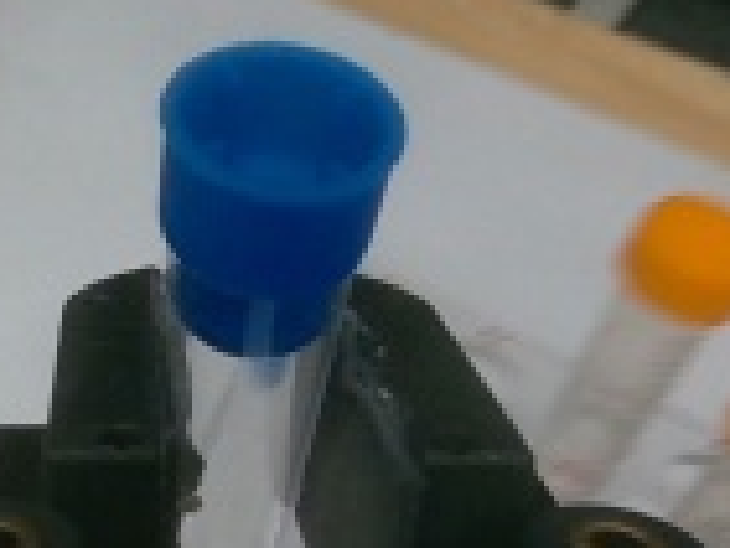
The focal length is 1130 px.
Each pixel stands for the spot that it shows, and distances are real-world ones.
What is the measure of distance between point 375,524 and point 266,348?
0.015 meters

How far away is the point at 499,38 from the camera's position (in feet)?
1.629

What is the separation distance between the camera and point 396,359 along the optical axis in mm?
92

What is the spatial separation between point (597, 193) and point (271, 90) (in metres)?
0.336

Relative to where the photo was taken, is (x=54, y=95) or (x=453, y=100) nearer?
(x=54, y=95)

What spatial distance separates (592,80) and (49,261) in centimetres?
25.8

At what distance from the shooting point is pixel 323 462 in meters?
0.093

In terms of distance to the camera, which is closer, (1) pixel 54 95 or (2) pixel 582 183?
(1) pixel 54 95

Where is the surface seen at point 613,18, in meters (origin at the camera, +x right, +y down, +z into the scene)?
(0.337, -0.359, 1.700)

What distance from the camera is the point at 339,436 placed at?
90mm

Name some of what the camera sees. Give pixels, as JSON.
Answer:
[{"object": "blue cap", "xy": [276, 183]}]

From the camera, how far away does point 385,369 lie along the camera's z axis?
0.090 metres

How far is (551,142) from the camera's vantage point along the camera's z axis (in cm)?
41.7

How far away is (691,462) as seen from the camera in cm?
22.8

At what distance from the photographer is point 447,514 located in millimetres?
78

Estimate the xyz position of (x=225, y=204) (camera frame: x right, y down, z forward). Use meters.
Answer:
(-0.009, -0.004, 0.071)

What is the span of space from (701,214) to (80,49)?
262mm

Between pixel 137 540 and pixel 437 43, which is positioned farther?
pixel 437 43
